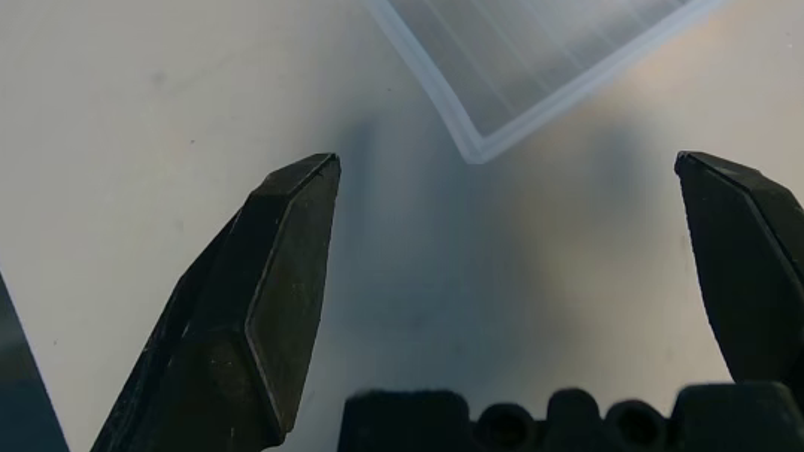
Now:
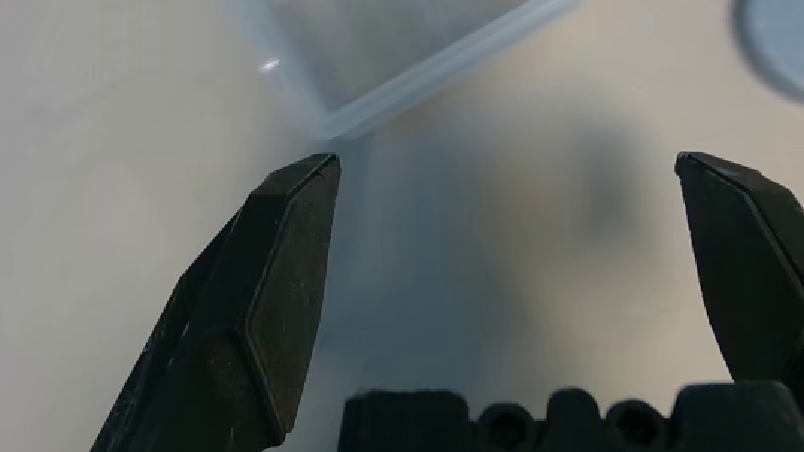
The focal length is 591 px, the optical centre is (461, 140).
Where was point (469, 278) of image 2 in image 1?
[556, 287]
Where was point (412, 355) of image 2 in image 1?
[496, 357]
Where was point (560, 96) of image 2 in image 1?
[659, 114]
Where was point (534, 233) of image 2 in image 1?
[625, 250]
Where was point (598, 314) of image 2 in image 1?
[684, 336]
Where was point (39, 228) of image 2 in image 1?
[147, 197]
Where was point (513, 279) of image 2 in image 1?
[601, 293]
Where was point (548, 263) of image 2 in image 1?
[636, 281]
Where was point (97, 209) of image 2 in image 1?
[201, 184]
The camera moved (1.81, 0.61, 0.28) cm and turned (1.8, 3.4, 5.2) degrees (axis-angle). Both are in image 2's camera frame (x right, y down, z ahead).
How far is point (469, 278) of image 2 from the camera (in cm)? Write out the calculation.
Same point in image 1: (556, 287)
Lens distortion: small
Corrected for the turn = (556, 287) rotated by (-1.8, -3.4, -5.2) degrees = (535, 298)
Shift in x = 535 - 469 = 66 px
Pixels from centre = 535 - 461 = 74 px
Depth = (focal length * move right - pixels from centre * move ahead) / shift = (591 * 1.81 - 74 * 0.28) / 66 = (1069.71 - 20.72) / 66 = 1048.99 / 66 = 15.9 cm
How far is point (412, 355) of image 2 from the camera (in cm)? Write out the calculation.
Same point in image 1: (496, 357)
Lens distortion: small
Corrected for the turn = (496, 357) rotated by (-1.8, -3.4, -5.2) degrees = (482, 375)
Shift in x = 482 - 412 = 70 px
Pixels from centre = 482 - 461 = 21 px
Depth = (focal length * move right - pixels from centre * move ahead) / shift = (591 * 1.81 - 21 * 0.28) / 70 = (1069.71 - 5.88) / 70 = 1063.83 / 70 = 15.2 cm
